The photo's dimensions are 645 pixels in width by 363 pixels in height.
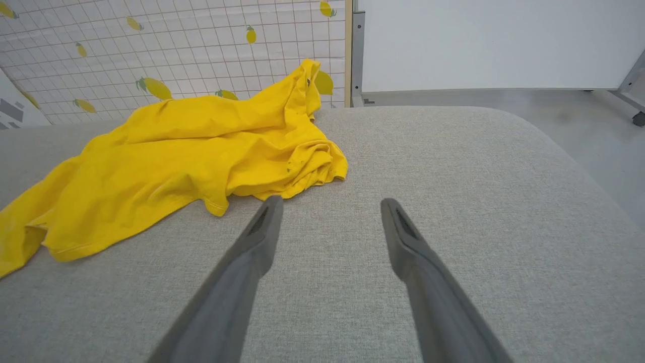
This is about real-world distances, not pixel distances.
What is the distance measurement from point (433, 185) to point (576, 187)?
0.560 ft

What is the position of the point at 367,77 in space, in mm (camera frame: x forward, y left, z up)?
(1005, -181, 421)

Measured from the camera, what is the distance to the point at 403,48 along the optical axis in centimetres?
92.4

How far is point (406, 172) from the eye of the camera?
0.928ft

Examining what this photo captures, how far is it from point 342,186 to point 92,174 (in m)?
0.265

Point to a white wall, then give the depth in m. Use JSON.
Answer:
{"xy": [478, 40], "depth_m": 0.896}

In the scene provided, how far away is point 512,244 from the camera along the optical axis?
0.716 ft

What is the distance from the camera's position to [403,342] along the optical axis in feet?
0.547

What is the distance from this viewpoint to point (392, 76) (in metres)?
1.002

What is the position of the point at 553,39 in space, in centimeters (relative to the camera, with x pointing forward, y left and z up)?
(87.5, -84.6, 52.6)

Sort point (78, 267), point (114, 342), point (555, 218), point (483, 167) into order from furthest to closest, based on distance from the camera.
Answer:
point (483, 167), point (555, 218), point (78, 267), point (114, 342)

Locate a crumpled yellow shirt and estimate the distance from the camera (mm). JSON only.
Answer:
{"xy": [191, 151], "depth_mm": 319}

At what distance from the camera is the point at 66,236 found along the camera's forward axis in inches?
8.32

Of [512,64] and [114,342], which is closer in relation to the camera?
[114,342]

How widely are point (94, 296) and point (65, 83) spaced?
3.697ft

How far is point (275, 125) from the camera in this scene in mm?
346

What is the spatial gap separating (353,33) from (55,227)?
92.9cm

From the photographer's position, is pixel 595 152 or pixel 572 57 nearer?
pixel 595 152

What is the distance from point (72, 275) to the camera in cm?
20.8

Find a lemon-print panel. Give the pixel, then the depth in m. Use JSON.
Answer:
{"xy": [176, 45], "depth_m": 0.779}
